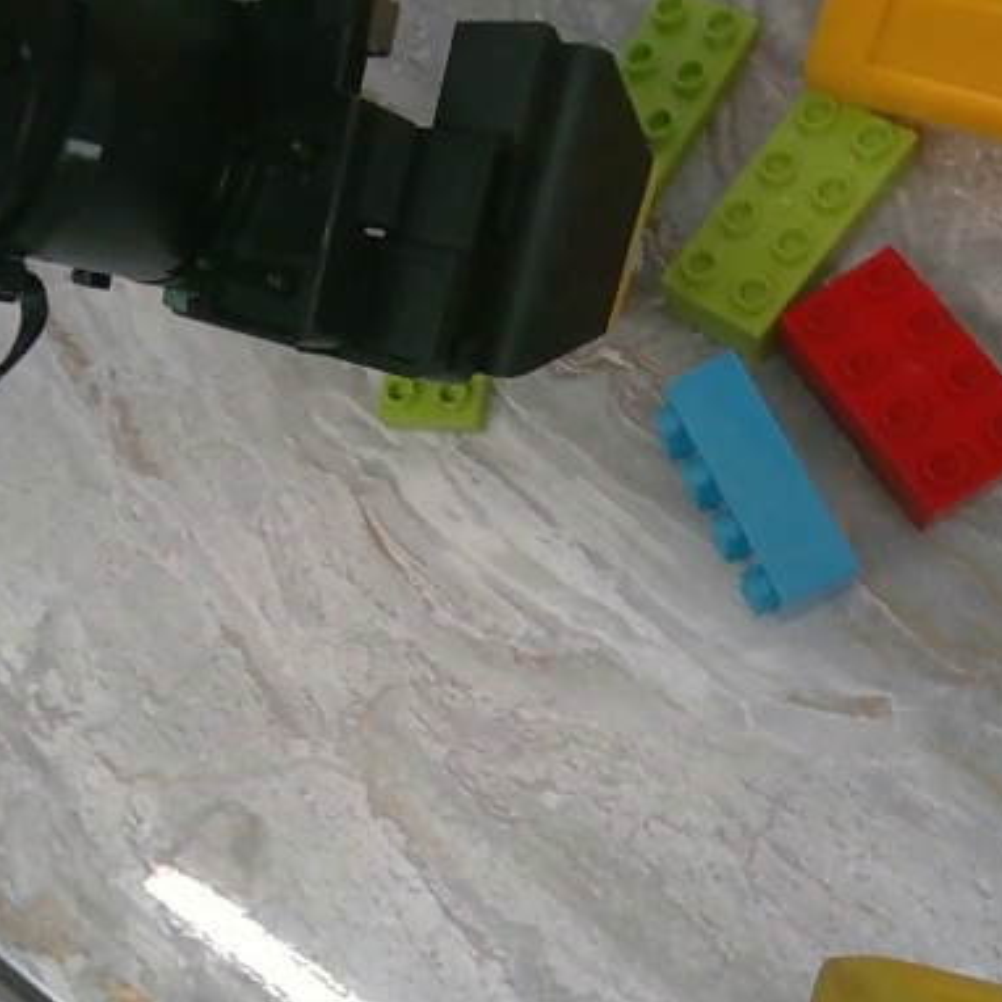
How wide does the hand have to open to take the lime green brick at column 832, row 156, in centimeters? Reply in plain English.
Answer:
Edge to edge, the lime green brick at column 832, row 156 spans 3.3 centimeters.
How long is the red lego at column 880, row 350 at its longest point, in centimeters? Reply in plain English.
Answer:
The length of the red lego at column 880, row 350 is about 6.4 centimeters.
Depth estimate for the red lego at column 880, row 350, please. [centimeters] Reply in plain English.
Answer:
The depth of the red lego at column 880, row 350 is 25.0 centimeters.
